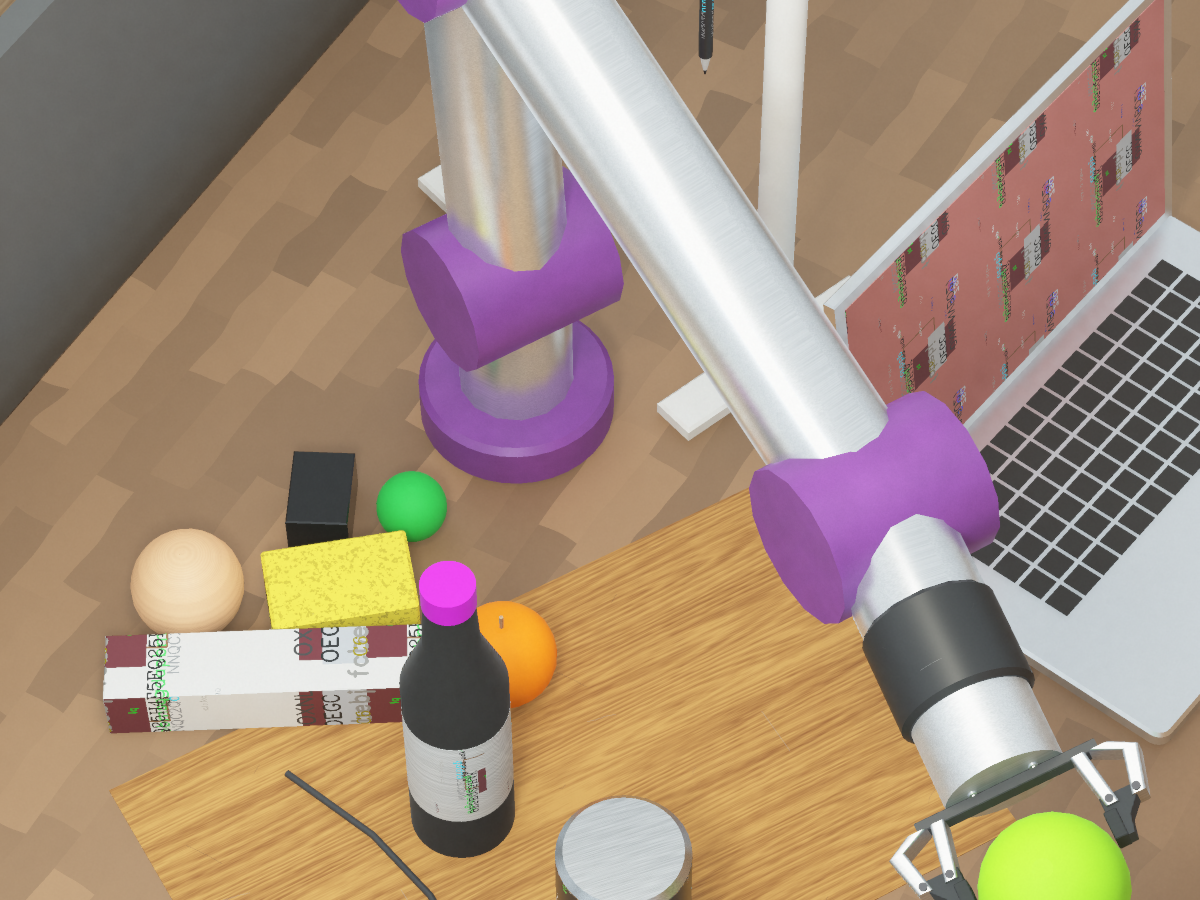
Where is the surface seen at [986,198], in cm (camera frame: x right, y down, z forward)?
(22.6, -14.7, 217.7)

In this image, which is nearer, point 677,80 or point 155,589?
point 155,589

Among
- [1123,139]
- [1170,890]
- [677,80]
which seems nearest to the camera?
[1170,890]

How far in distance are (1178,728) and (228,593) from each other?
1.837 ft

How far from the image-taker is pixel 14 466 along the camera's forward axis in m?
2.293

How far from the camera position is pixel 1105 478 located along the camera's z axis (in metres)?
2.266

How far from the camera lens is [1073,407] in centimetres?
229.9

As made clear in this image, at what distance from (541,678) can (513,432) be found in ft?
0.591

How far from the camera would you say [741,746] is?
216.7 centimetres

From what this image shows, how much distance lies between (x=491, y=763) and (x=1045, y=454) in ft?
1.426

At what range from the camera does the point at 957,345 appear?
87.77 inches

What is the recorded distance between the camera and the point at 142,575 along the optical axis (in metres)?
2.176

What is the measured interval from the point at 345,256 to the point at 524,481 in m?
0.218

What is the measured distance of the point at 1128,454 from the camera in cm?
227.7

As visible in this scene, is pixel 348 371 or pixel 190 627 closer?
pixel 190 627

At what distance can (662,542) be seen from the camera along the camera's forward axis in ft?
7.397

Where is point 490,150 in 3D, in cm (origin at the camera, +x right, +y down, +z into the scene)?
(-6.1, -16.8, 208.6)
